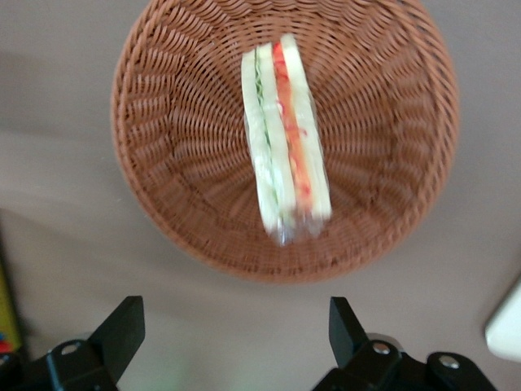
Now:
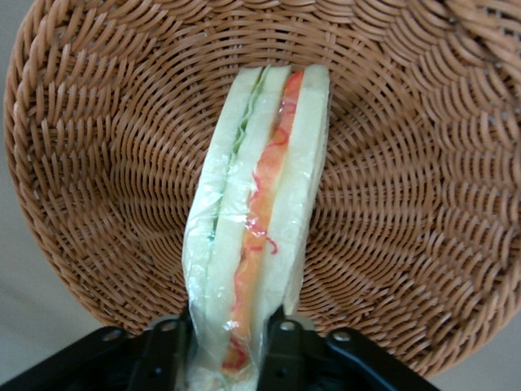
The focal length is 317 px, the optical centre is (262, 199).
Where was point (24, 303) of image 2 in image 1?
[133, 280]
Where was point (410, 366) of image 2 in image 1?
[407, 215]
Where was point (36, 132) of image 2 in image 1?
[131, 134]
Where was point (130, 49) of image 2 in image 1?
[171, 67]
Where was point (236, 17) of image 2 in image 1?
[228, 27]
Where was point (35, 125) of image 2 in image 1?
[130, 130]
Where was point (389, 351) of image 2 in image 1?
[393, 213]
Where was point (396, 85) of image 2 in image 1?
[337, 34]
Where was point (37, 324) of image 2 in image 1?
[145, 295]
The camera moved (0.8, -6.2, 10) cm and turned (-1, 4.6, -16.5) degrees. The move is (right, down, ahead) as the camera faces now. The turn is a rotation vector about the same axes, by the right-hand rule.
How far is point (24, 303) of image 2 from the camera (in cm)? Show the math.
Same point in image 1: (133, 280)
Lens distortion: small
Corrected for the turn = (133, 280) rotated by (1, -4.6, 16.5) degrees = (85, 232)
Shift in y = 232 − 303 = -71 px
Pixels from centre = 232 − 199 = 33 px
Depth = (focal length × move down − pixels from centre × move ahead) / shift = (317 × (-6.2) − 33 × 10) / (-71) = (-1965.4 − 330) / (-71) = -2295.4 / (-71) = 32.3 cm
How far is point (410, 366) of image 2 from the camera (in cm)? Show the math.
Same point in image 1: (407, 215)
Lens distortion: small
Corrected for the turn = (407, 215) rotated by (1, -4.6, 16.5) degrees = (368, 245)
Shift in y = 245 − 366 = -121 px
Pixels from centre = 245 − 199 = 46 px
Depth = (focal length × move down − pixels from centre × move ahead) / shift = (317 × (-6.2) − 46 × 10) / (-121) = (-1965.4 − 460) / (-121) = -2425.4 / (-121) = 20.0 cm
